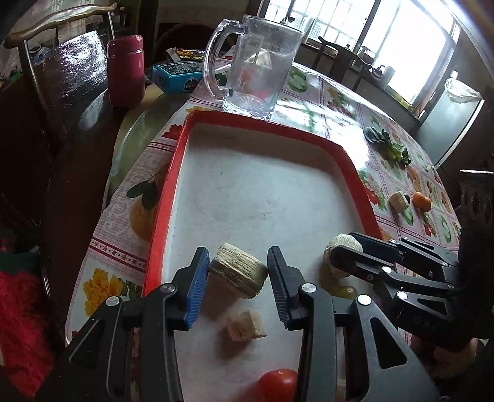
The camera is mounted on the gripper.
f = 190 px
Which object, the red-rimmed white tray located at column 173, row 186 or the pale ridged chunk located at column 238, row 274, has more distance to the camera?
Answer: I'd go with the red-rimmed white tray.
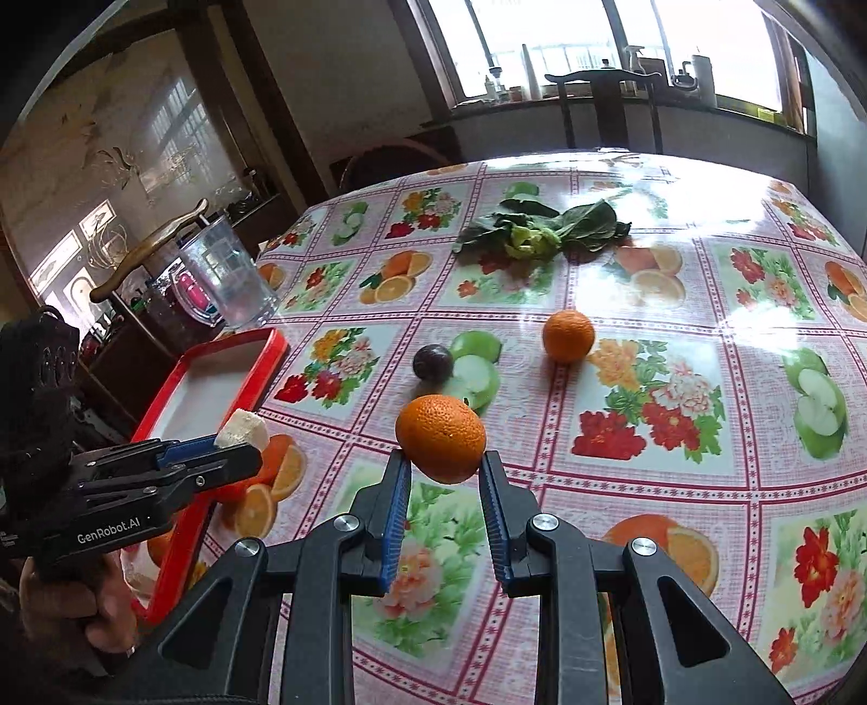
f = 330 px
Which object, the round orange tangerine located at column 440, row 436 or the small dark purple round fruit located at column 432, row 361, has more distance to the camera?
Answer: I'd go with the small dark purple round fruit.
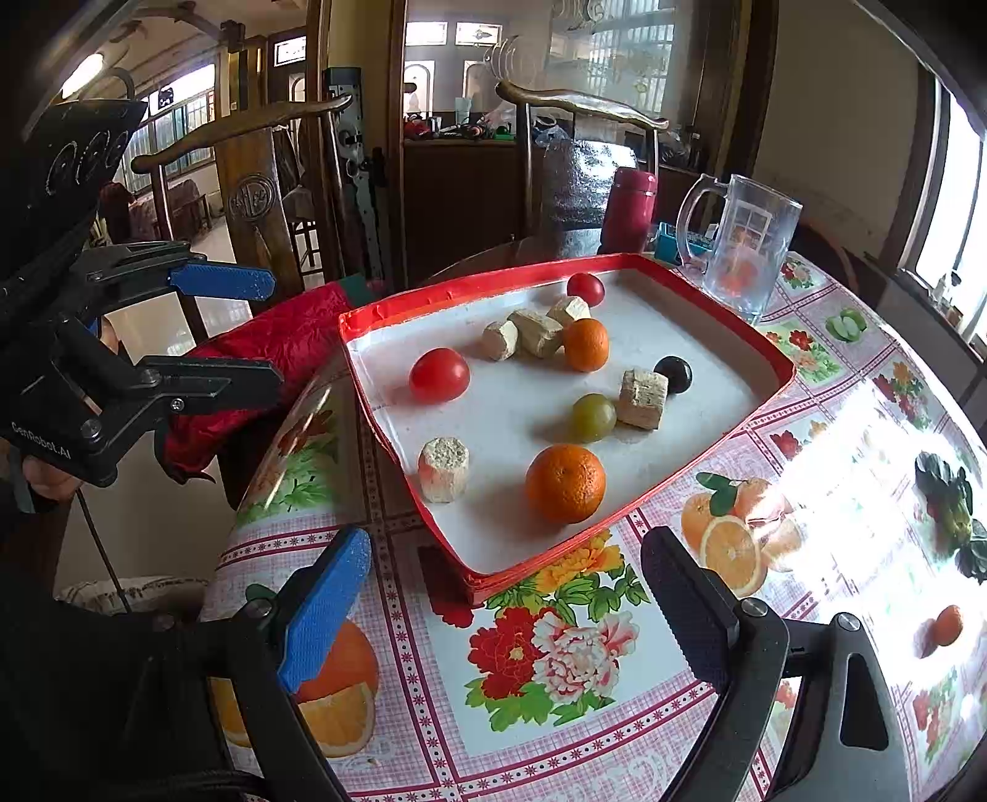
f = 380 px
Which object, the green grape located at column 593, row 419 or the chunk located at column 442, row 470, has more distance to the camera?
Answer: I'd go with the green grape.
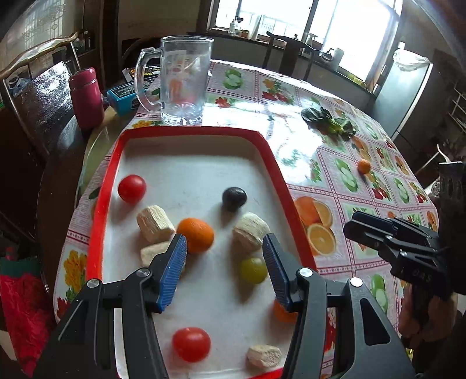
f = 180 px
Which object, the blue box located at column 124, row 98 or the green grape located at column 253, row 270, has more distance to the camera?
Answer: I'd go with the blue box.
